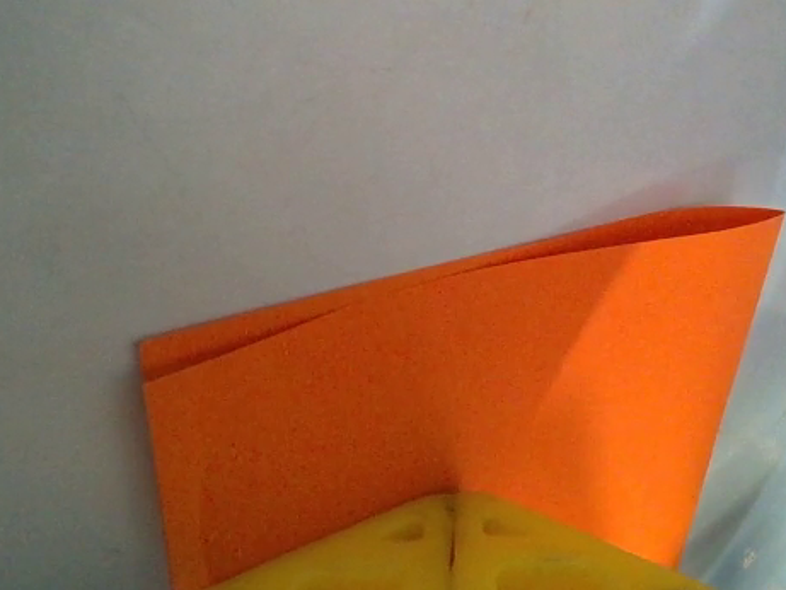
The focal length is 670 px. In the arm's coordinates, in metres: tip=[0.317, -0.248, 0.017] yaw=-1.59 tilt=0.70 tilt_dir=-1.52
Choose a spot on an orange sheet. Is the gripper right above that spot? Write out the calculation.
Orange sheet: pixel (548, 374)
Going straight down, the gripper lands at: (445, 523)
Gap right in the image ~ 0.018 m
Gap up in the image ~ 0.018 m
Image right, in the arm's axes = (cos(yaw), sin(yaw)) = (cos(-1.59), sin(-1.59)) = (-0.019, -1.000)
Image up, in the arm's axes = (-sin(yaw), cos(yaw)) = (1.000, -0.019)
Move = gap right * image right + gap up * image up = 0.018 * (-0.019, -1.000) + 0.018 * (1.000, -0.019) = (0.018, -0.018) m
Target = tip + move = (0.317, -0.248) + (0.018, -0.018) = (0.335, -0.266) m
Length of the move = sqrt(0.018**2 + (-0.018)**2) = 0.025 m
Lined up (within 0.02 m)? 0.025 >= 0.02, so no
